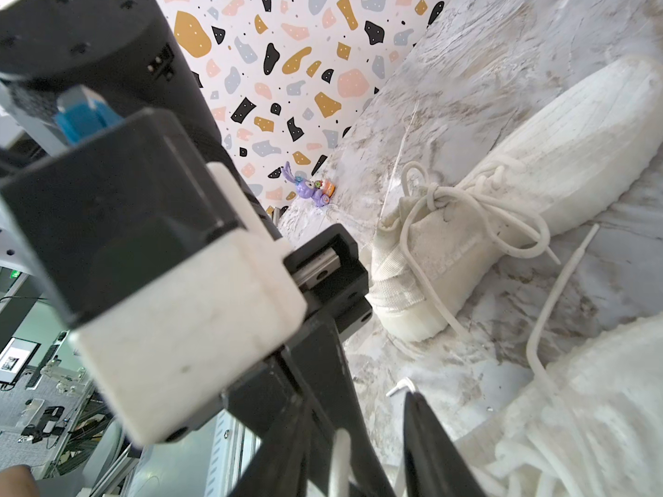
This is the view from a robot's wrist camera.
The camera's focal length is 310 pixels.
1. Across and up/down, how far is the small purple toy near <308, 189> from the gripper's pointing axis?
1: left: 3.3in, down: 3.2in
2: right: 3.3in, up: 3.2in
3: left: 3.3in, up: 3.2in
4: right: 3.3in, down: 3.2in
1
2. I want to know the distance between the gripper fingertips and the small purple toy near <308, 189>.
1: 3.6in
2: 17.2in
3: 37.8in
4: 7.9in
2
